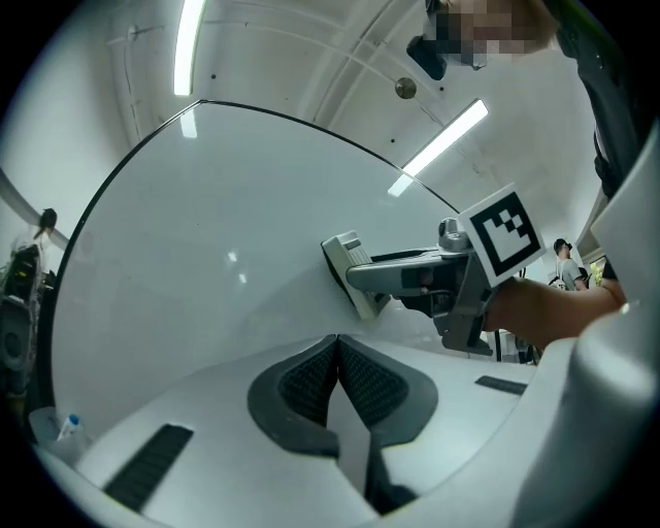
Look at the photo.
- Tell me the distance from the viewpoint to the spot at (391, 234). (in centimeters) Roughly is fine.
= 33
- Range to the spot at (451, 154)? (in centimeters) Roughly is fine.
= 190
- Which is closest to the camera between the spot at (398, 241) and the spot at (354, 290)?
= spot at (354, 290)
